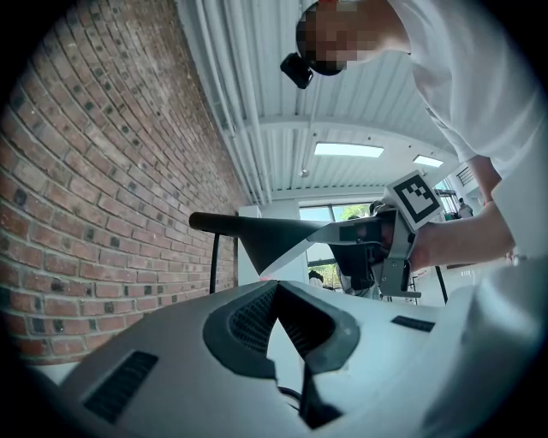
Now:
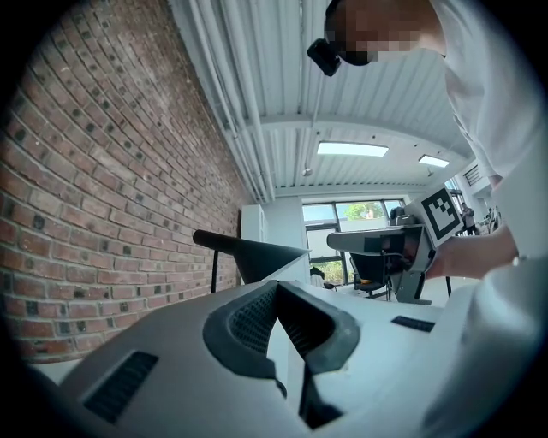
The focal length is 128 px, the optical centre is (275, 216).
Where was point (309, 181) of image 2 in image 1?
[306, 184]
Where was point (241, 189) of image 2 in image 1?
[238, 190]
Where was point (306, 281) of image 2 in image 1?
[305, 282]
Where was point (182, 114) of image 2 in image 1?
[182, 107]
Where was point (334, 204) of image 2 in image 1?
[331, 206]
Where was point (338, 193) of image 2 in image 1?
[335, 196]
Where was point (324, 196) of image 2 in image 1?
[321, 198]
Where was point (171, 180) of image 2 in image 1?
[167, 172]
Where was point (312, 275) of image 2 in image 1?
[310, 278]
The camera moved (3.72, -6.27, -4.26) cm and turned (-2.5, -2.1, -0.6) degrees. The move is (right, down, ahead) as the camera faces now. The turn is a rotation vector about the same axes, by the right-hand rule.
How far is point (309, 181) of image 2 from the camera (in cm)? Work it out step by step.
Same point in image 1: (306, 184)
Lens distortion: small
With the camera's turn undone = (306, 184) rotated by (2.5, 2.1, 0.6) degrees = (312, 178)
Shift in x = 312 − 309 = 3 px, too small to triangulate
Depth by eye ≈ 316.5 cm
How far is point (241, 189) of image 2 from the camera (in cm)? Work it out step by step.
Same point in image 1: (238, 190)
Lens distortion: small
With the camera's turn undone = (238, 190) rotated by (2.5, 2.1, 0.6) degrees = (243, 184)
Shift in y = 184 − 189 = -5 px, too small to triangulate
Depth by eye ≈ 210.6 cm
